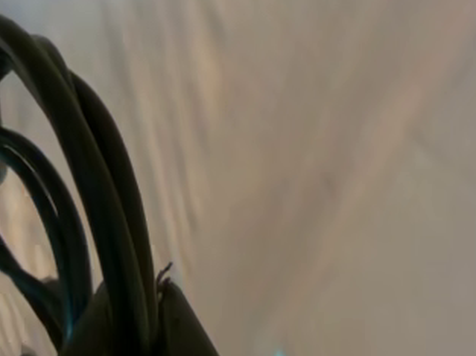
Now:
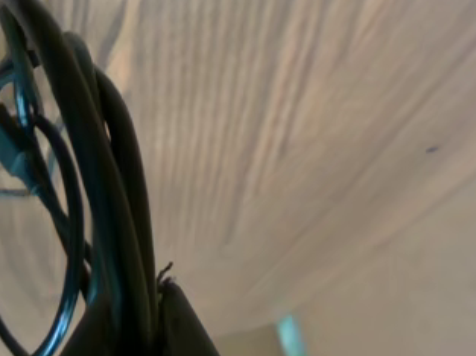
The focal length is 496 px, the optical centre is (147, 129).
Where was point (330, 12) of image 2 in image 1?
[178, 116]
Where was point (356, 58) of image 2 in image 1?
[218, 138]
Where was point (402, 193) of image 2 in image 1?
[322, 220]
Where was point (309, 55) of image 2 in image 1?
[176, 149]
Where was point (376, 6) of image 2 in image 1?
[214, 101]
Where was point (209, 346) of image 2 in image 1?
on the gripper
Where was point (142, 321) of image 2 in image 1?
on the gripper
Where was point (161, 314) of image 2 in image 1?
on the gripper
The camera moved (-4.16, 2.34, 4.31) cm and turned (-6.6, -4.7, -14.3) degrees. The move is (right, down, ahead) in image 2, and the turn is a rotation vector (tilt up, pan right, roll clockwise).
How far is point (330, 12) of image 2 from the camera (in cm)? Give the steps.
Match in image 1: (178, 116)
Lens distortion: small
Corrected for the turn = (178, 116) rotated by (6.6, 4.7, 14.3) degrees = (229, 72)
Parallax in x = 229 - 330 = -101 px
Pixels from centre = 229 - 147 = 82 px
Depth = (focal length * move right - pixels from centre * move ahead) / parallax = (496 * (-4.16) - 82 * 4.31) / (-101) = (-2063.36 - 353.42) / (-101) = -2416.78 / (-101) = 23.9 cm
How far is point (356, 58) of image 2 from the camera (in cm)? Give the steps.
Match in image 1: (218, 138)
Lens distortion: small
Corrected for the turn = (218, 138) rotated by (6.6, 4.7, 14.3) degrees = (263, 104)
Parallax in x = 263 - 356 = -93 px
Pixels from centre = 263 - 147 = 116 px
Depth = (focal length * move right - pixels from centre * move ahead) / parallax = (496 * (-4.16) - 116 * 4.31) / (-93) = (-2063.36 - 499.96) / (-93) = -2563.32 / (-93) = 27.6 cm
